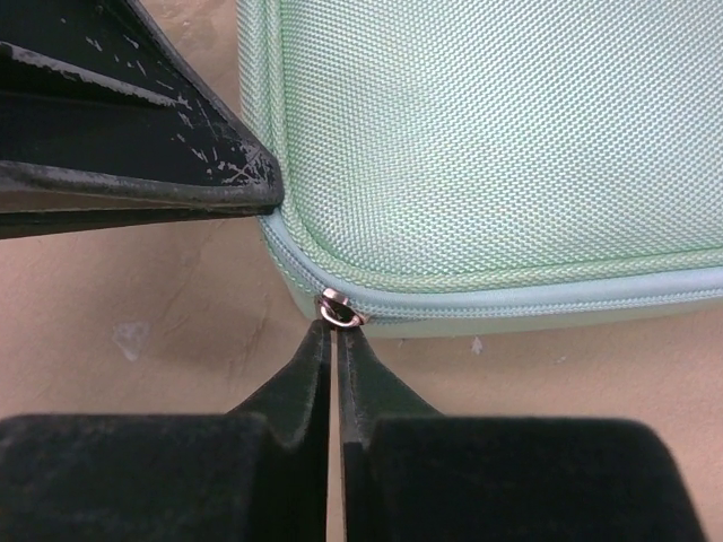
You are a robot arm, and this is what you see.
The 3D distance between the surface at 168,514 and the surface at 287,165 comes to 0.120 m.
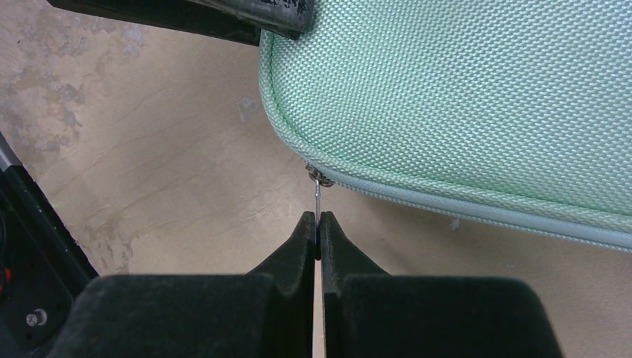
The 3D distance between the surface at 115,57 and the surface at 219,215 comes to 0.147 m.
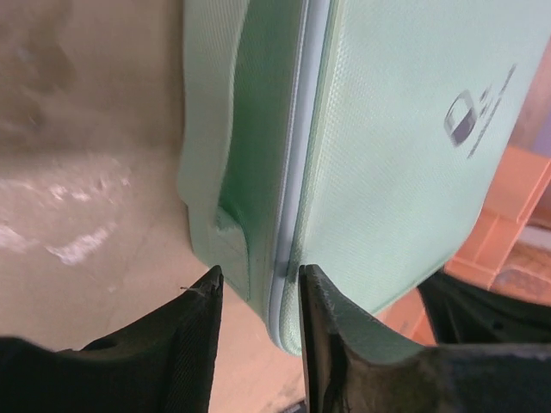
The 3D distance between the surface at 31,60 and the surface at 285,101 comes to 0.098 m.
